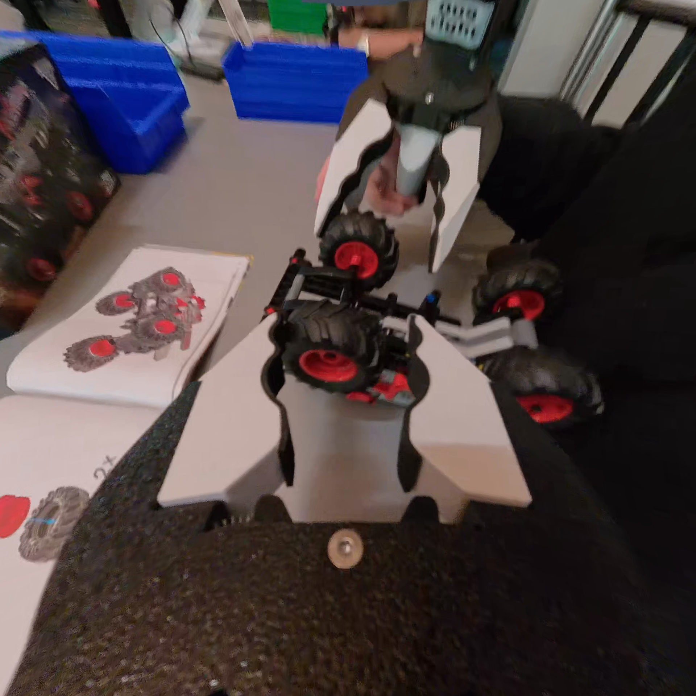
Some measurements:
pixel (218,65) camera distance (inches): 35
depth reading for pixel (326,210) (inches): 8
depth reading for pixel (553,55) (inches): 106
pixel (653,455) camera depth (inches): 7
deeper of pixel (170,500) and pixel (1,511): pixel (1,511)
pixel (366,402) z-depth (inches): 9
